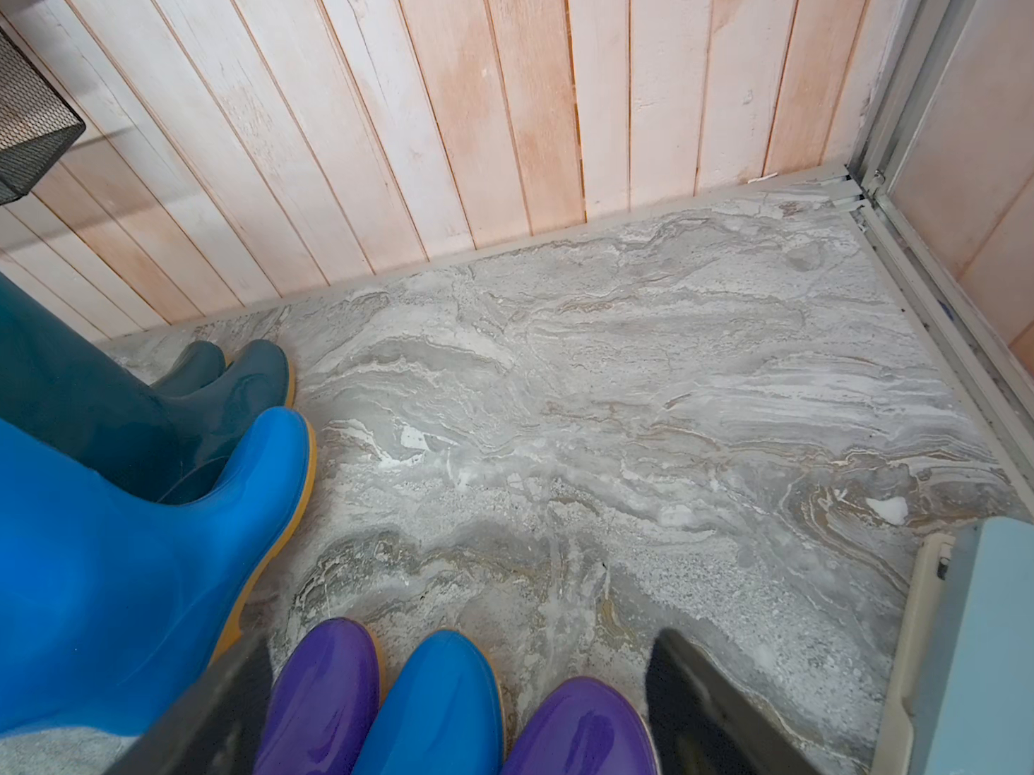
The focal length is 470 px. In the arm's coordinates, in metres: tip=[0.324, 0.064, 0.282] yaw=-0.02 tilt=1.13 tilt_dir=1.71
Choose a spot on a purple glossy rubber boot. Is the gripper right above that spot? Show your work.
Purple glossy rubber boot: at (581, 767)
Spot straight below the gripper: (591, 729)
Gap right in the picture ≈ -0.008 m
Gap up in the picture ≈ -0.017 m
Picture right, in the arm's axes = (cos(yaw), sin(yaw)) = (cos(-0.02), sin(-0.02)) = (1.000, -0.020)
Picture up, in the arm's axes = (-sin(yaw), cos(yaw)) = (0.020, 1.000)
Move = gap right * picture right + gap up * picture up = -0.008 * (1.000, -0.020) + (-0.017) * (0.020, 1.000) = (-0.008, -0.017) m
Target = tip + move = (0.324, 0.064) + (-0.008, -0.017) = (0.316, 0.047) m
Length of the move = sqrt((-0.008)^2 + (-0.017)^2) = 0.019 m
Lined up (within 0.02 m)? 0.019 < 0.02, so yes
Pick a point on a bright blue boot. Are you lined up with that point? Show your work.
Bright blue boot: at (20, 599)
Spot straight below the gripper: (591, 729)
Gap right in the picture ≈ -0.258 m
Gap up in the picture ≈ 0.044 m
Picture right, in the arm's axes = (cos(yaw), sin(yaw)) = (cos(-0.02), sin(-0.02)) = (1.000, -0.020)
Picture up, in the arm's axes = (-sin(yaw), cos(yaw)) = (0.020, 1.000)
Move = gap right * picture right + gap up * picture up = -0.258 * (1.000, -0.020) + 0.044 * (0.020, 1.000) = (-0.257, 0.049) m
Target = tip + move = (0.324, 0.064) + (-0.257, 0.049) = (0.067, 0.113) m
Length of the move = sqrt((-0.257)^2 + 0.049^2) = 0.262 m
Lined up (within 0.02 m)? 0.262 >= 0.02, so no
